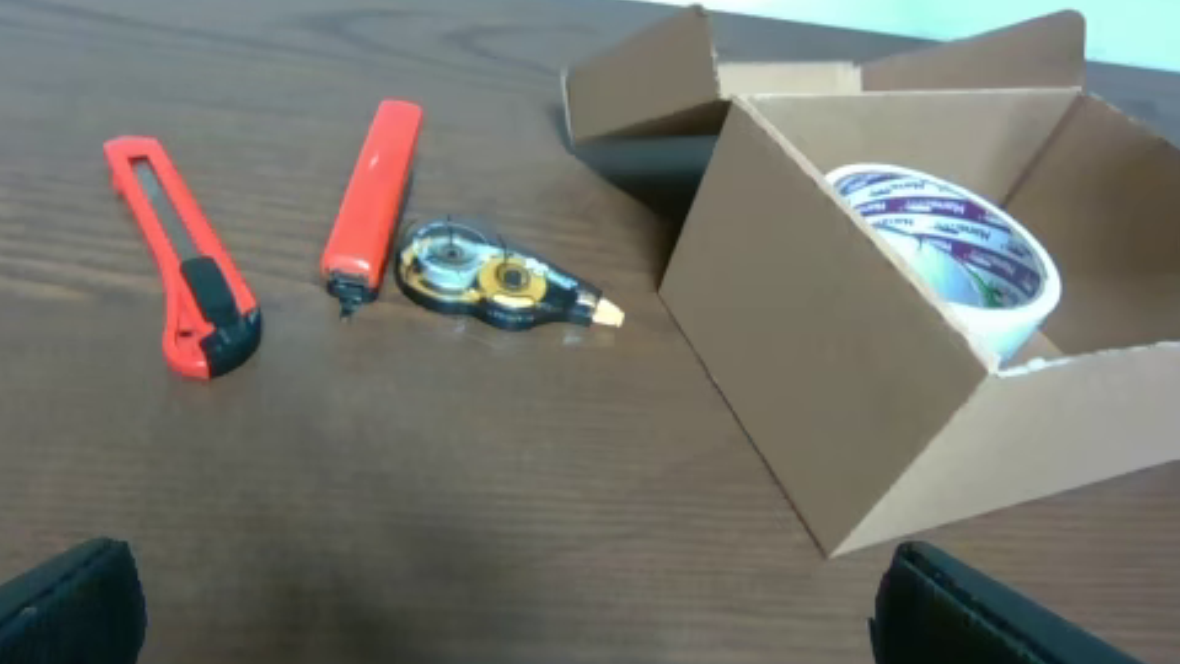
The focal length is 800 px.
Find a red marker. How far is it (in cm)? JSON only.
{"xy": [374, 195], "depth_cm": 31.8}
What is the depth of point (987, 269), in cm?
30.2
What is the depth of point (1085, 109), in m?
0.35
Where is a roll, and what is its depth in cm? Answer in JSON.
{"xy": [957, 239], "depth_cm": 31.0}
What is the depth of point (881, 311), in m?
0.23
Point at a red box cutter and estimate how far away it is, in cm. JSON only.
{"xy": [210, 303], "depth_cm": 29.2}
